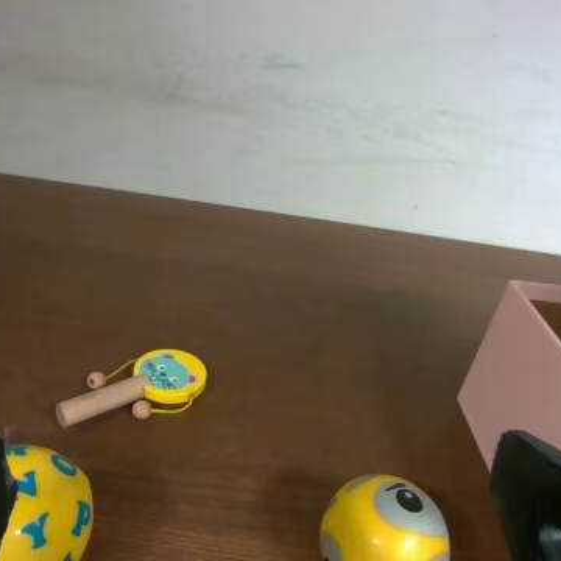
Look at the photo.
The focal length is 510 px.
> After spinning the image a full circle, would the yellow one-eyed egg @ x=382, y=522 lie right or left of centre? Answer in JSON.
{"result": "right"}
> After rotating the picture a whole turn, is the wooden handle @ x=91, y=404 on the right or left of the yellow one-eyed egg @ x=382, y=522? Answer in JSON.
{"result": "left"}
